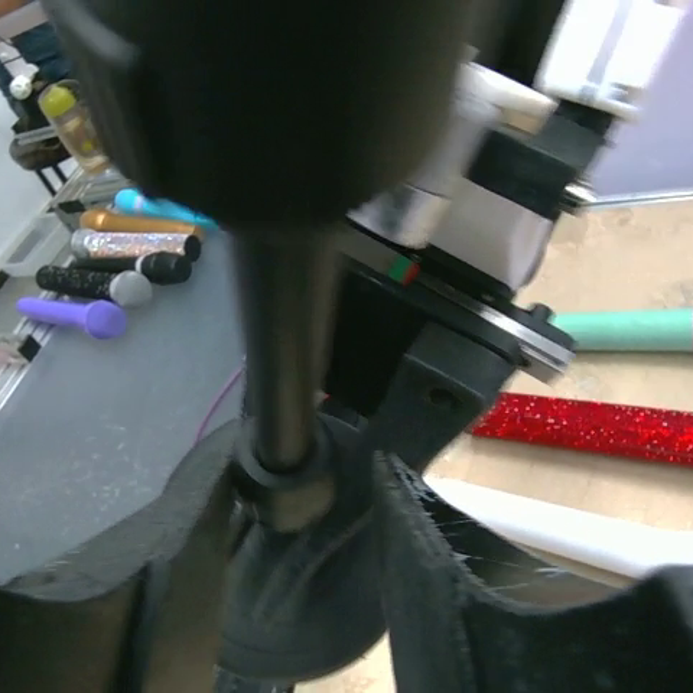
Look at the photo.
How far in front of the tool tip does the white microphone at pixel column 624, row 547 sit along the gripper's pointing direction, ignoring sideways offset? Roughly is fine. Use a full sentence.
Along the tool axis, the white microphone at pixel column 624, row 547 sits beyond the tool tip by 0.10 m.
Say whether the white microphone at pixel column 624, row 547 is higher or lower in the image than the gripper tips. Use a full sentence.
In the image, the white microphone at pixel column 624, row 547 appears lower than the gripper tips.
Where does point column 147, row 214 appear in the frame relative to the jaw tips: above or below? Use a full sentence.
In the frame, point column 147, row 214 is above the jaw tips.
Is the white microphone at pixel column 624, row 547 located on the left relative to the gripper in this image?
No.
